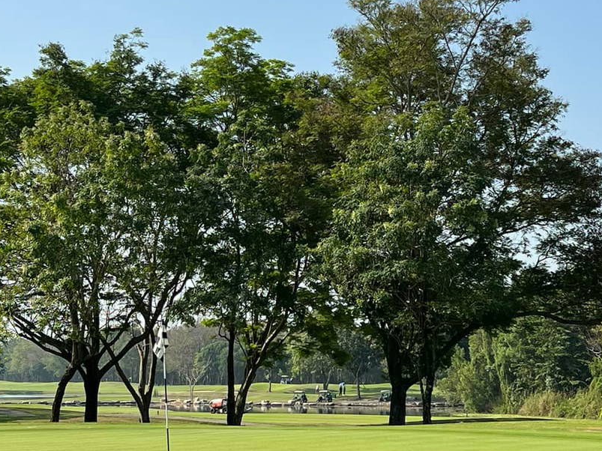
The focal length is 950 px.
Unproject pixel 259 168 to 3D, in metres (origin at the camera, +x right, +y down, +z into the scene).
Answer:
(-1.87, -2.58, 43.09)

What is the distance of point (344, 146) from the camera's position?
149 ft

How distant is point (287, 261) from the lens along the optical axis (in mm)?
44321

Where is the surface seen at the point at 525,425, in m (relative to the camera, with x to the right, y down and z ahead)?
(7.17, 6.36, 30.88)

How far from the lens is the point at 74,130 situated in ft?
134

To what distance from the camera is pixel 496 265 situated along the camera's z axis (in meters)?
39.7

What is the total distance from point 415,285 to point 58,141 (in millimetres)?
16514

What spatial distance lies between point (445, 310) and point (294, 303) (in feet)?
28.9

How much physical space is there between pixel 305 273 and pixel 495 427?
17.4 metres

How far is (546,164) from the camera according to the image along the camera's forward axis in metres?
43.6

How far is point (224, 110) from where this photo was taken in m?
47.5

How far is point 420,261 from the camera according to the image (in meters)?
37.9

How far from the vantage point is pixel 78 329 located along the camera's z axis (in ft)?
137

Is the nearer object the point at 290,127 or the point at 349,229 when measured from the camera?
the point at 349,229

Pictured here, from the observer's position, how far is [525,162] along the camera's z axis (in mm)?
43763

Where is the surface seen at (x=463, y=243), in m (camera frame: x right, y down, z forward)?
(6.96, 0.74, 40.78)

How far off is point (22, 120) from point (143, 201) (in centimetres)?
980

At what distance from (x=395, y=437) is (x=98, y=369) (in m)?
27.7

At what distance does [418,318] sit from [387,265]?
475cm

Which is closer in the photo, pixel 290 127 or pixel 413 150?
pixel 413 150
